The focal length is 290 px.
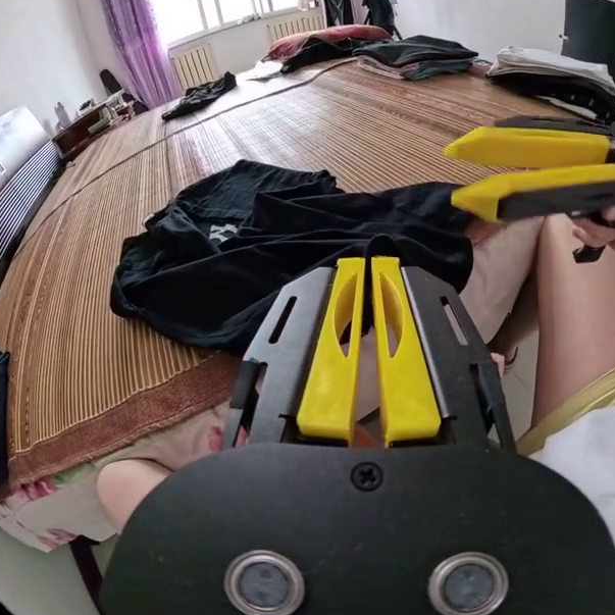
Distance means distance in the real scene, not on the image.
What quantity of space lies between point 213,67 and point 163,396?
5.50 m

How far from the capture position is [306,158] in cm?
68.8

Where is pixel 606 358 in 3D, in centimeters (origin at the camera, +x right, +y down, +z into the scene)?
(41.4, 9.8, 26.0)

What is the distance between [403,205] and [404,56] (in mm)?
897

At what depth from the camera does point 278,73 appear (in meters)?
1.36

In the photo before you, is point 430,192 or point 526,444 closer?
point 526,444

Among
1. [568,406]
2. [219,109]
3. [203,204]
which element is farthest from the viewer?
[219,109]

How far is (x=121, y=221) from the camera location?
2.509 feet

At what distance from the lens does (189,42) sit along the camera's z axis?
3313 millimetres

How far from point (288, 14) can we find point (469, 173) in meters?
5.53

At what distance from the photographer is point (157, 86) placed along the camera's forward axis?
356.2 centimetres

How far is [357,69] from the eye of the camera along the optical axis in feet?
3.33

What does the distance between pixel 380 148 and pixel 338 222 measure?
0.32 m

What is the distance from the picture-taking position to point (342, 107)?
2.758ft

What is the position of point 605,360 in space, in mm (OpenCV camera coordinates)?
(412, 101, 261)

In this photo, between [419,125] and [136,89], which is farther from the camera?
[136,89]

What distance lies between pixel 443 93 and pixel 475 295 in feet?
2.69

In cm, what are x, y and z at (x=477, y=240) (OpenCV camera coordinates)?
(28.3, -10.7, 41.1)

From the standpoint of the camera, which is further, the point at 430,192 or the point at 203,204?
the point at 203,204

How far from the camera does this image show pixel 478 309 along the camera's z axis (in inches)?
16.60

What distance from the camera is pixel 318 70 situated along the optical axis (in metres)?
1.16

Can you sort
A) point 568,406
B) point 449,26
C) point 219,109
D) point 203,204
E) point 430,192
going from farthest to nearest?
1. point 449,26
2. point 219,109
3. point 203,204
4. point 430,192
5. point 568,406

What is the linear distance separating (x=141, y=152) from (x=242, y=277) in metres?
1.12
